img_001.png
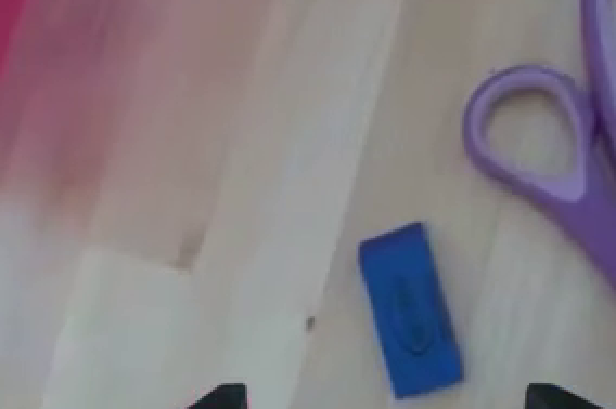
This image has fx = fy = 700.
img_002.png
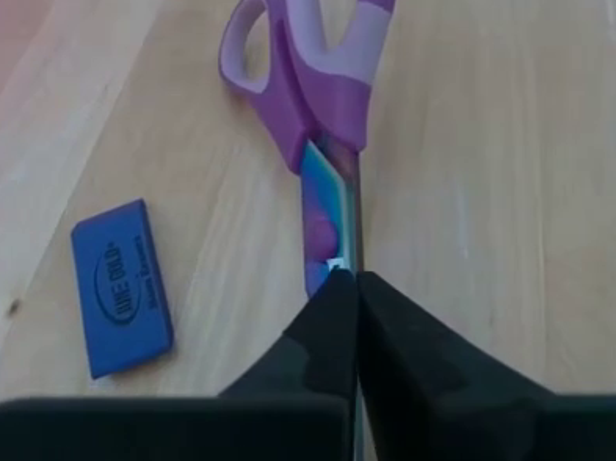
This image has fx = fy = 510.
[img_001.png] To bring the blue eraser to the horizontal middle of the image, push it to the left.
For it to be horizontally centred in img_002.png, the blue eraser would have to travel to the right.
